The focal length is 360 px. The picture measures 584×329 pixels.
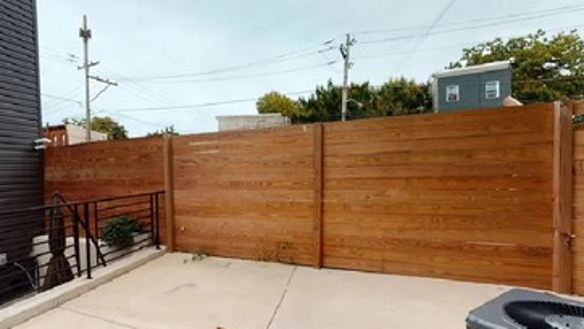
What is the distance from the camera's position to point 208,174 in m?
4.69

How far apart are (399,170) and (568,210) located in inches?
54.1

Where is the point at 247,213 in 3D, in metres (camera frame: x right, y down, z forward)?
(-0.62, 0.64, 4.55)

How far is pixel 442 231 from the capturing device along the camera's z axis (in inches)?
153

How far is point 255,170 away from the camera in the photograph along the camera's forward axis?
4.52 meters

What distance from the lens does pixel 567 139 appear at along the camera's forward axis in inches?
138

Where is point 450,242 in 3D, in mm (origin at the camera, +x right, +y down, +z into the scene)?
(1522, 797, 3874)

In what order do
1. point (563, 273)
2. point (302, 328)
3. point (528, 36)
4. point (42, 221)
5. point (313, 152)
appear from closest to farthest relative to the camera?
point (302, 328)
point (563, 273)
point (313, 152)
point (42, 221)
point (528, 36)

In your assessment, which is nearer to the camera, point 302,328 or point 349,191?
point 302,328

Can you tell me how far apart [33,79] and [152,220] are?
3.48 metres

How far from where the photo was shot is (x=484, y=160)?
12.4 feet

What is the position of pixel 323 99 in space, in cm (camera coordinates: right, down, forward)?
(156, -380, 2209)

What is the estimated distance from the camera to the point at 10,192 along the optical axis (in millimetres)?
5098

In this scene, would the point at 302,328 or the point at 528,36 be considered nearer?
the point at 302,328

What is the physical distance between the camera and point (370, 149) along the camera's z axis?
412cm

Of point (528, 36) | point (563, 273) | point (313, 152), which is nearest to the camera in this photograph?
point (563, 273)

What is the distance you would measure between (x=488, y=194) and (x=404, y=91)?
758 inches

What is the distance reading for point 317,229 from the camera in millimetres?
4270

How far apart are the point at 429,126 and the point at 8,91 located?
6115 mm

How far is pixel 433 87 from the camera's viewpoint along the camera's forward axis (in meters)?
17.6

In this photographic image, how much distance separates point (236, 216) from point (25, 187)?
3873 millimetres

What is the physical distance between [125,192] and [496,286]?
4.80m
